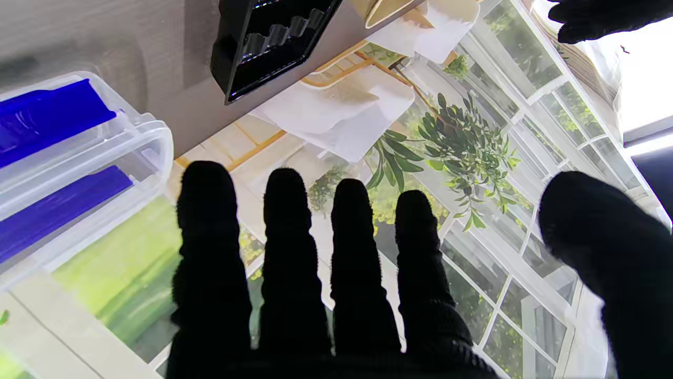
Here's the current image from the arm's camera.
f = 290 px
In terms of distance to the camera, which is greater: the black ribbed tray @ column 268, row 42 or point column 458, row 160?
point column 458, row 160
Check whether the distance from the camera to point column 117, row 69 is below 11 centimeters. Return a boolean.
false
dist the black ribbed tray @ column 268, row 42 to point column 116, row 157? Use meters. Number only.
0.182
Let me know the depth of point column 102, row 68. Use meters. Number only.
0.208
